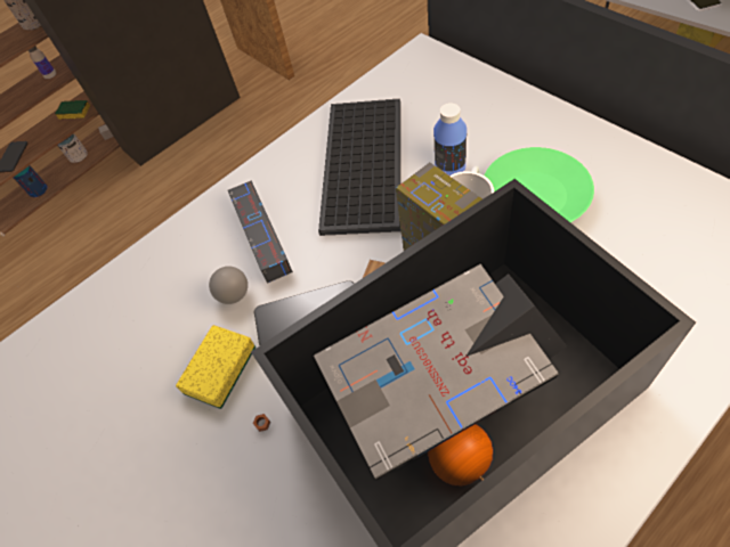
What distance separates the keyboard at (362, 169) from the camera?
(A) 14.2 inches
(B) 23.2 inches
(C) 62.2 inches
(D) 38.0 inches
(D)
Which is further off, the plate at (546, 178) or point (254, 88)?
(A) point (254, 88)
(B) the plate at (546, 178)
(A)
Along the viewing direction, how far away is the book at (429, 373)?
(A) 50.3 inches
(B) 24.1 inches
(B)
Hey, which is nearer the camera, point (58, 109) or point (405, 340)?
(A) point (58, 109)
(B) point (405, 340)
(B)
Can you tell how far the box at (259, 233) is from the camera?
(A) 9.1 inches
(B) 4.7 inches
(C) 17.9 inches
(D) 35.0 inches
(D)
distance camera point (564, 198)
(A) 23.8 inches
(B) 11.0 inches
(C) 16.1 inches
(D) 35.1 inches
(D)
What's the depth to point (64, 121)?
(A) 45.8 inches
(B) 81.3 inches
(B)
